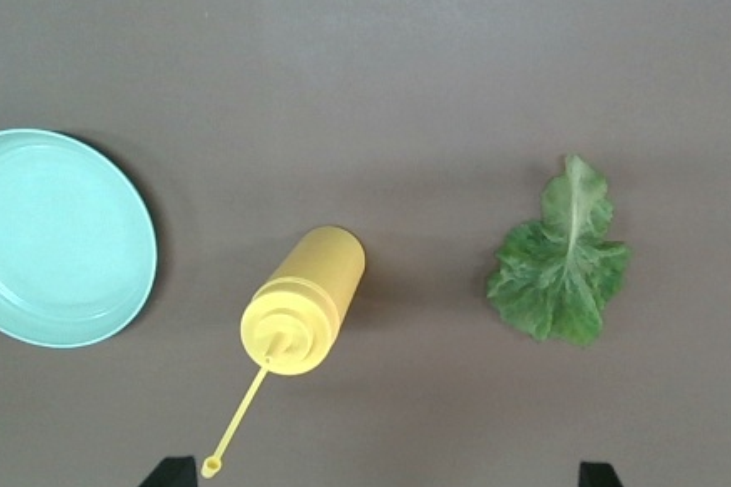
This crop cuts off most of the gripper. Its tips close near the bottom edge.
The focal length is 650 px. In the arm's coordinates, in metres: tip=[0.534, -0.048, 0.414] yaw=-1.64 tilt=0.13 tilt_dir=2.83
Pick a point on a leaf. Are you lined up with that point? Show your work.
Leaf: pixel (557, 275)
Where the gripper would land: (434, 194)
Error right in the image ≈ 0.107 m
Error up in the image ≈ -0.069 m
Image right, in the arm's axes = (cos(yaw), sin(yaw)) = (cos(-1.64), sin(-1.64)) = (-0.069, -0.998)
Image up, in the arm's axes = (-sin(yaw), cos(yaw)) = (0.998, -0.069)
Move = error right · image right + error up · image up = 0.107 · (-0.069, -0.998) + (-0.069) · (0.998, -0.069) = (-0.076, -0.102) m
Goal = tip + move = (0.534, -0.048) + (-0.076, -0.102) = (0.458, -0.150) m
Distance to move = √((-0.076)² + (-0.102)²) = 0.127 m
Lined up (within 0.02 m)? 0.127 ≥ 0.02, so no
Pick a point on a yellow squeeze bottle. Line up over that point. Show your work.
Yellow squeeze bottle: pixel (293, 317)
Where the gripper would land: (434, 194)
Error right in the image ≈ -0.087 m
Error up in the image ≈ -0.049 m
Image right, in the arm's axes = (cos(yaw), sin(yaw)) = (cos(-1.64), sin(-1.64)) = (-0.069, -0.998)
Image up, in the arm's axes = (-sin(yaw), cos(yaw)) = (0.998, -0.069)
Move = error right · image right + error up · image up = -0.087 · (-0.069, -0.998) + (-0.049) · (0.998, -0.069) = (-0.043, 0.090) m
Goal = tip + move = (0.534, -0.048) + (-0.043, 0.090) = (0.491, 0.042) m
Distance to move = √((-0.043)² + 0.090²) = 0.100 m
Lined up to begin with (within 0.02 m)? 0.100 ≥ 0.02, so no
